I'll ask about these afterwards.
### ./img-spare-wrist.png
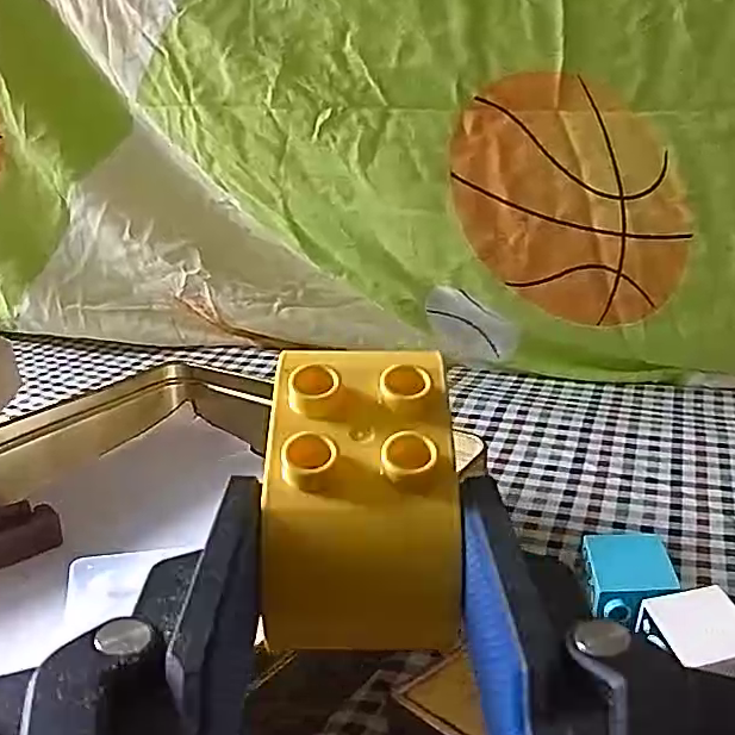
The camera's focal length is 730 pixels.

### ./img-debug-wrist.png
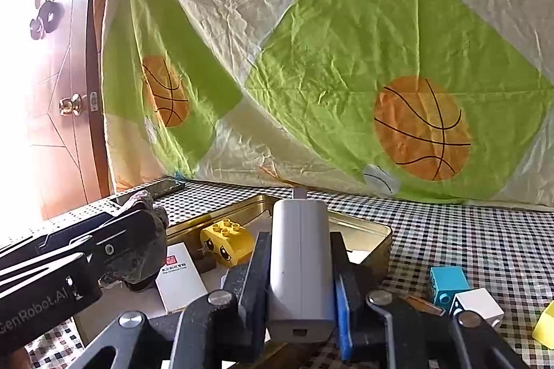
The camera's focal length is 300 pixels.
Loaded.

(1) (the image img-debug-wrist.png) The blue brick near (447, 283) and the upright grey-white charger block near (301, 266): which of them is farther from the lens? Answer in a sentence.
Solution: Of the pair the blue brick near (447, 283) and the upright grey-white charger block near (301, 266), the one farther out is the blue brick.
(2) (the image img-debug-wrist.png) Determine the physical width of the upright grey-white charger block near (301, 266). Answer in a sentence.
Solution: The physical width of the upright grey-white charger block near (301, 266) comes out to 2.0 cm.
